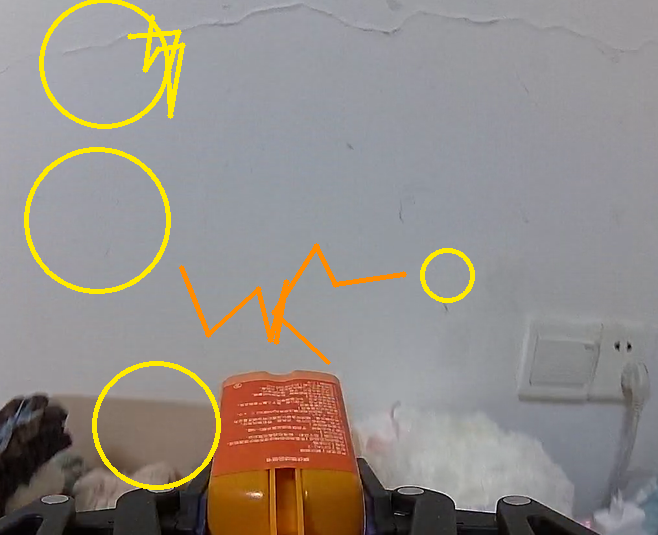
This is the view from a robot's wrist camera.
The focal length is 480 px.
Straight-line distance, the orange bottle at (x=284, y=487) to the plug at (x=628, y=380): 0.502 metres.
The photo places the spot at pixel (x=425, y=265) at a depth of 0.443 metres.
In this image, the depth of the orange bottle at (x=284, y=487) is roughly 0.091 metres.
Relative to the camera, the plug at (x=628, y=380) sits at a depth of 0.450 metres.
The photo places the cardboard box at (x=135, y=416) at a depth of 0.366 metres.
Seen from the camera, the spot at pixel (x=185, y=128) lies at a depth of 0.421 metres.
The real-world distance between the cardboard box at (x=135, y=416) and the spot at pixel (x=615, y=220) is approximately 0.496 metres.
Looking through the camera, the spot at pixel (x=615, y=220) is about 0.433 metres away.
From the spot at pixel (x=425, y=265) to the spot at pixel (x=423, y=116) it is 0.138 metres.
